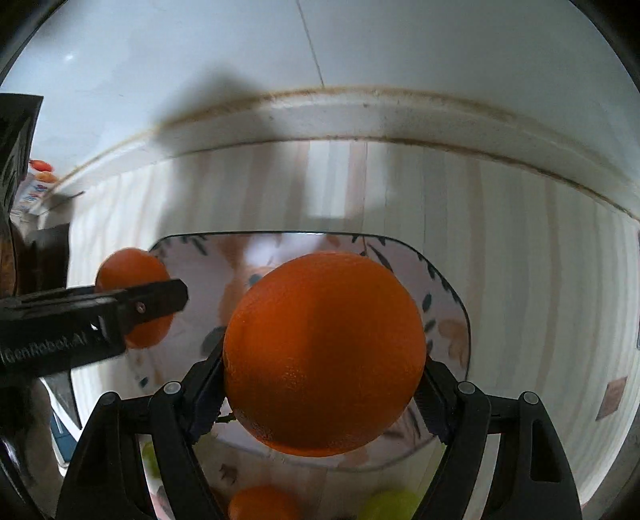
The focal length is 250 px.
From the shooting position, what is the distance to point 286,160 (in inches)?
7.31

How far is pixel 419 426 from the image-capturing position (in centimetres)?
12.9

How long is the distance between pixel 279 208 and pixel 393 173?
0.090 m

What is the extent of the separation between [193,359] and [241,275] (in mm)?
84

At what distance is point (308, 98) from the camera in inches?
5.59

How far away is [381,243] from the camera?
14.0cm

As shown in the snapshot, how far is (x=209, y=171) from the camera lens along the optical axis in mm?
200

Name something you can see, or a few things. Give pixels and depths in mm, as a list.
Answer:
- larger orange [324,352]: 71 mm

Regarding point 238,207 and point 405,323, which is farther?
point 238,207

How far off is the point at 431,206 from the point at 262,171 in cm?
13.5

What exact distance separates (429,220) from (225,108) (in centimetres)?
17.9

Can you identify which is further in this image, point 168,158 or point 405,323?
point 168,158

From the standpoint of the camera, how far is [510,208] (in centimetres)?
14.7

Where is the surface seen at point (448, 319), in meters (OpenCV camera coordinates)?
(0.077, 0.028, 0.131)

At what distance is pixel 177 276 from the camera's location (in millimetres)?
178

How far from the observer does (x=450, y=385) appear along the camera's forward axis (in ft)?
0.234

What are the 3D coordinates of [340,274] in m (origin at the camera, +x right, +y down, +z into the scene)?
(0.007, 0.001, 0.081)
